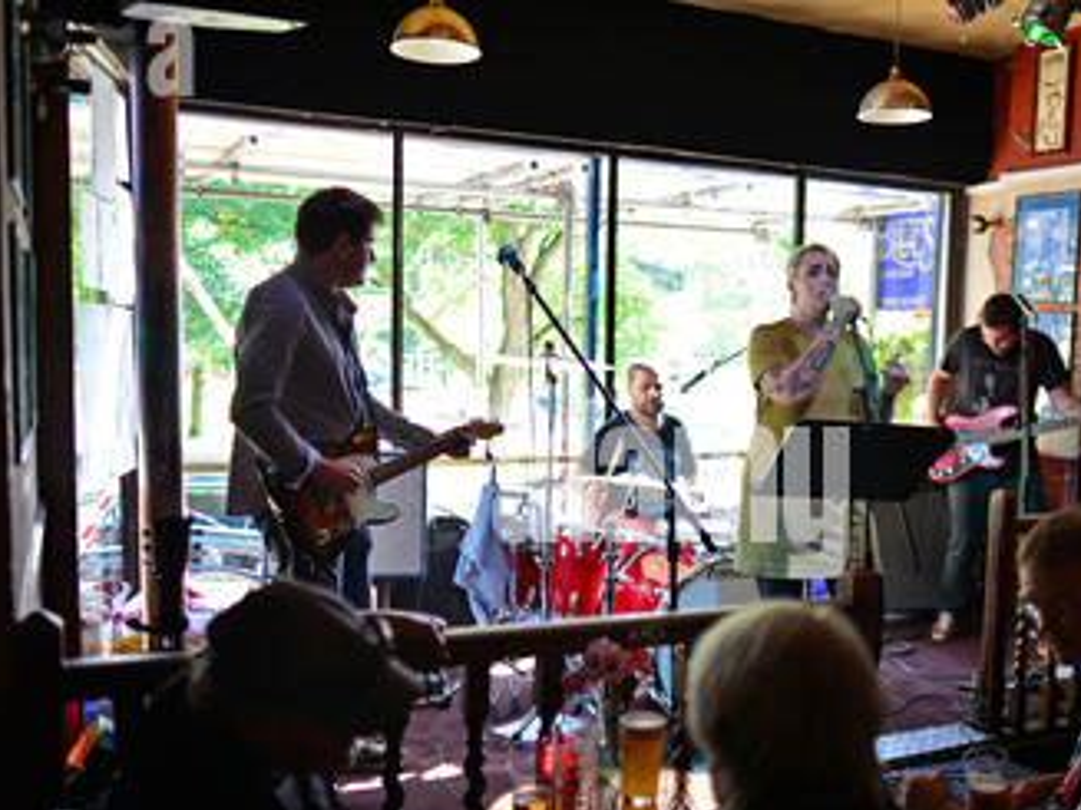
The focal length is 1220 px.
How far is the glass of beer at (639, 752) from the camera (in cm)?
218.4
